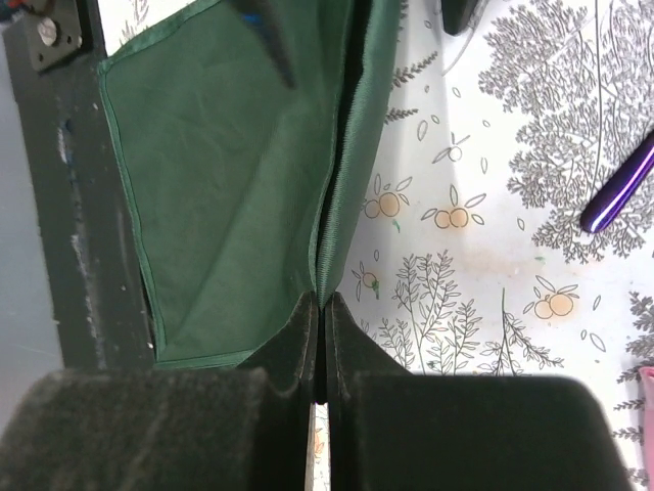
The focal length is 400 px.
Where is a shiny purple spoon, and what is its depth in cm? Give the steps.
Position in the image: (607, 204)
Edge pixels: (612, 176), (633, 192)
Size in the image = √((633 − 612)² + (192 − 176)²) = 26 px
Physical size ≈ 1.0 cm
Distance = focal length × physical size ÷ size in the image = 400 × 1.0 ÷ 26 = 15.4 cm
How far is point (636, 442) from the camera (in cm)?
17.6
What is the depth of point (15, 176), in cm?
37.1
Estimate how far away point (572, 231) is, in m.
0.18
